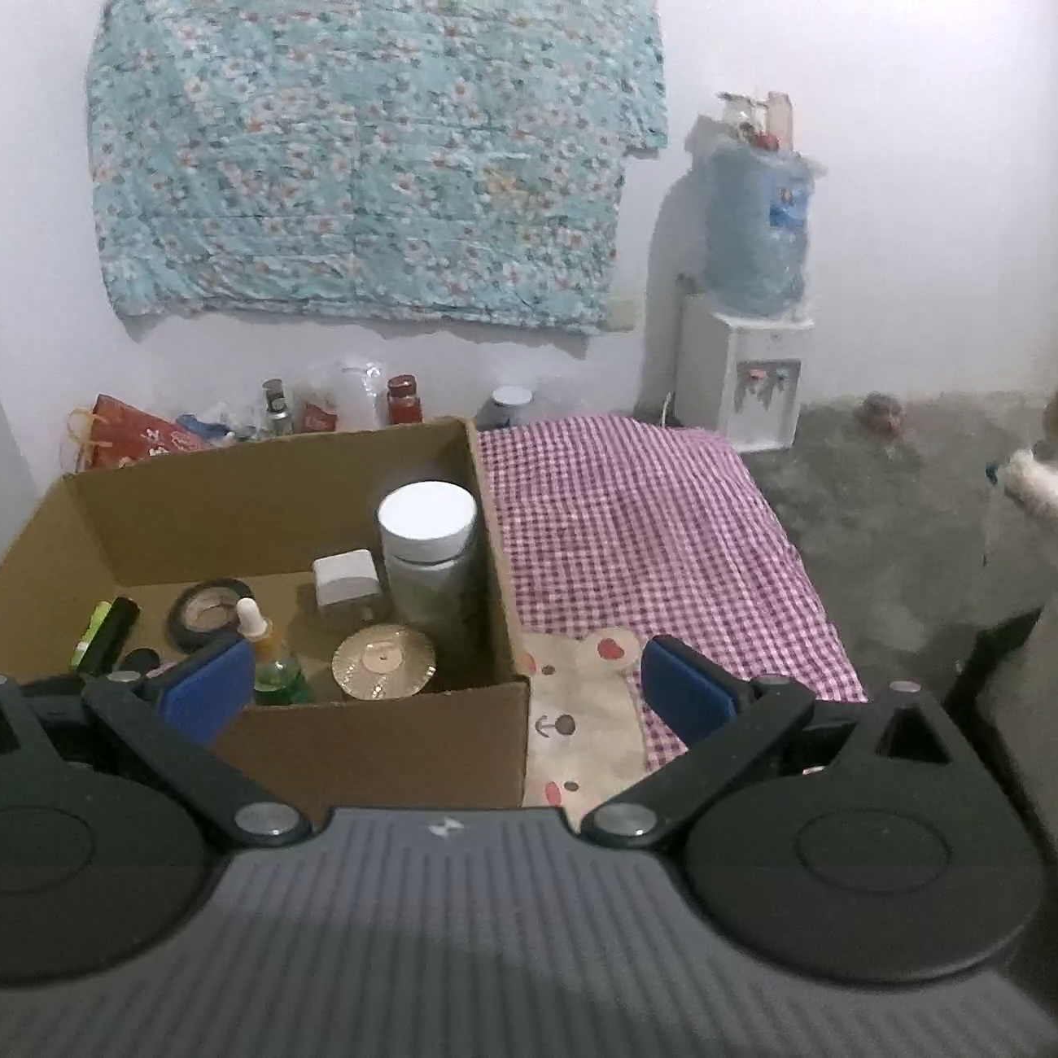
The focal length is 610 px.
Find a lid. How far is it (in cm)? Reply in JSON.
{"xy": [426, 519], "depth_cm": 29.6}
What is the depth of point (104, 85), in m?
1.016
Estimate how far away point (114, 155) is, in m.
1.120
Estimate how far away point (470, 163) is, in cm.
121.6
